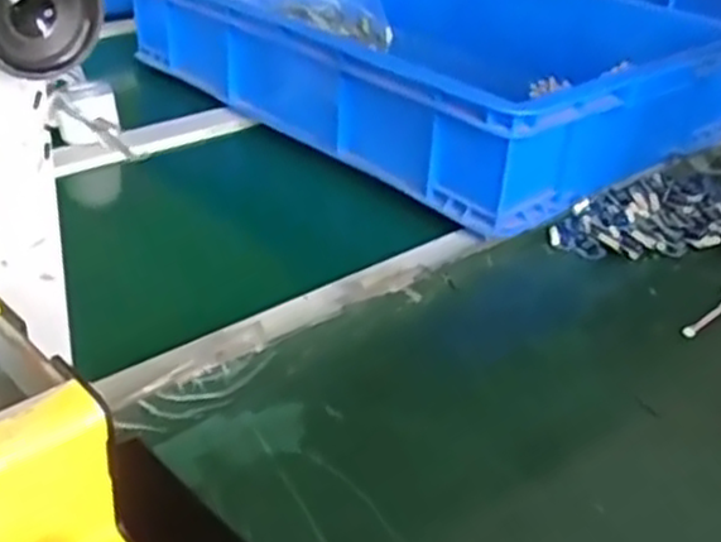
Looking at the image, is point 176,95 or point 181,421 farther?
point 176,95

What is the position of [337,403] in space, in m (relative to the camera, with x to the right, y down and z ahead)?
(-0.015, 0.084, 0.550)

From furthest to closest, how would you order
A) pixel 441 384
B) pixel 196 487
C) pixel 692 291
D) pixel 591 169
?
pixel 591 169 > pixel 692 291 > pixel 441 384 > pixel 196 487

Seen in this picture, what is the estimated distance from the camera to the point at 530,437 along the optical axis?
0.54m

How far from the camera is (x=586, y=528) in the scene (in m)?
0.49

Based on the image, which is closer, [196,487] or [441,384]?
[196,487]

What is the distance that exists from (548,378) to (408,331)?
101 millimetres

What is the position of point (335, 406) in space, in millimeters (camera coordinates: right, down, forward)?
(-16, 85, 547)

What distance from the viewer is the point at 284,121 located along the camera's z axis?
897mm

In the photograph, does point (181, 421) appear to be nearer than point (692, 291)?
Yes

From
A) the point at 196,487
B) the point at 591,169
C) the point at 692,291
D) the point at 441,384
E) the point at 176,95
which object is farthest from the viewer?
the point at 176,95

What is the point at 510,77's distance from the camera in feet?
3.51

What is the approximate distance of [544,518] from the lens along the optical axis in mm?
498

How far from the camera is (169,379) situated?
527mm

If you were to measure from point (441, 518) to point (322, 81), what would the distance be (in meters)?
0.46

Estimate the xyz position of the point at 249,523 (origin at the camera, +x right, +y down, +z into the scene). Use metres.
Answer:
(-0.060, 0.135, 0.462)

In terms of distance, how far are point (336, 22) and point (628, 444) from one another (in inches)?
26.67

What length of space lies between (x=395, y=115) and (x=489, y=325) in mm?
228

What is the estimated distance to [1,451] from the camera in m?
0.30

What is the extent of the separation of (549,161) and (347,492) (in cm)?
37.9

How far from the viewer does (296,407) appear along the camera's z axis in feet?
1.78

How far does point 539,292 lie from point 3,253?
1.309 ft

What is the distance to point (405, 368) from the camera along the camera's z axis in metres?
0.58
